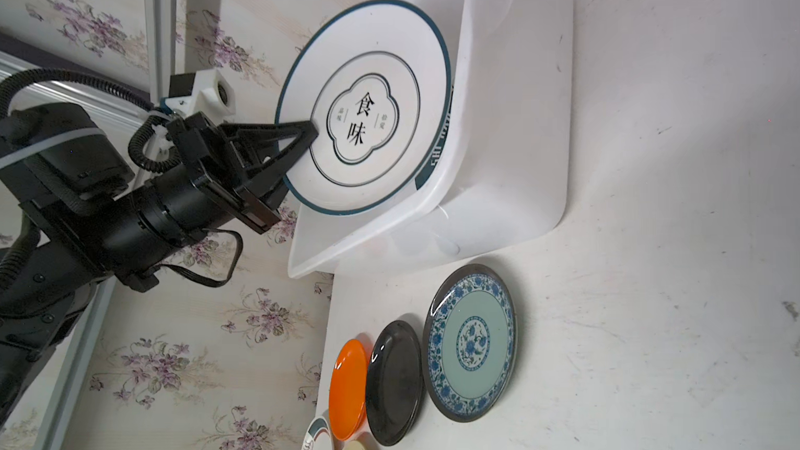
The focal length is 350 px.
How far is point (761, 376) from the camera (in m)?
0.189
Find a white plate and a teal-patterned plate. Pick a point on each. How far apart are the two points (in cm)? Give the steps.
White plate: pixel (367, 81), depth: about 32.7 cm
Teal-patterned plate: pixel (468, 336), depth: about 38.6 cm
Difference in the image plane: about 25.0 cm
Depth difference = 38.6 - 32.7 = 5.9 cm
Distance = sqrt(difference in the image plane^2 + depth difference^2) = sqrt(25.0^2 + 5.9^2) = 25.7 cm
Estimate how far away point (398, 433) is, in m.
0.434
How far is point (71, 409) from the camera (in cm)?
55.7
